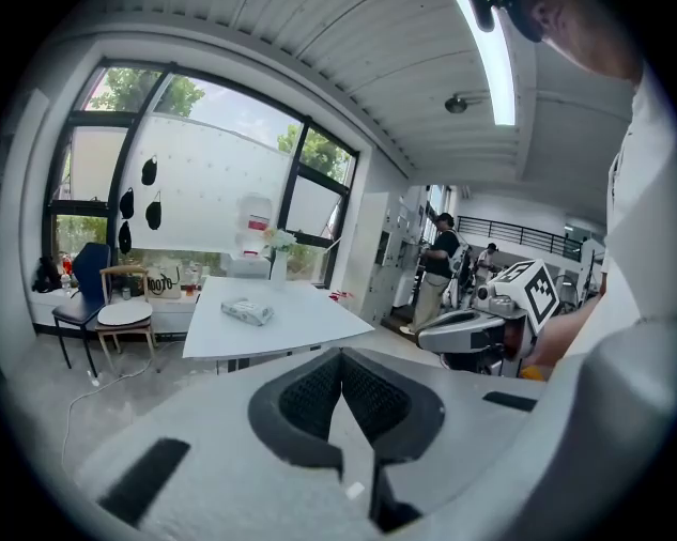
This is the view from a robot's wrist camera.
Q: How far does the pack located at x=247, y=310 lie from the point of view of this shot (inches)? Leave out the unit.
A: 21.1
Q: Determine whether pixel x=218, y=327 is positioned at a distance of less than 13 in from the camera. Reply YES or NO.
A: NO
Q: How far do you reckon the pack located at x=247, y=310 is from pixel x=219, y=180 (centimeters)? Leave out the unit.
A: 152.4
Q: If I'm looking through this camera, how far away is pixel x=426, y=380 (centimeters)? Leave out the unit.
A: 6.1
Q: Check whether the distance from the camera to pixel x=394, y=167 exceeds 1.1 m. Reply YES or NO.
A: YES
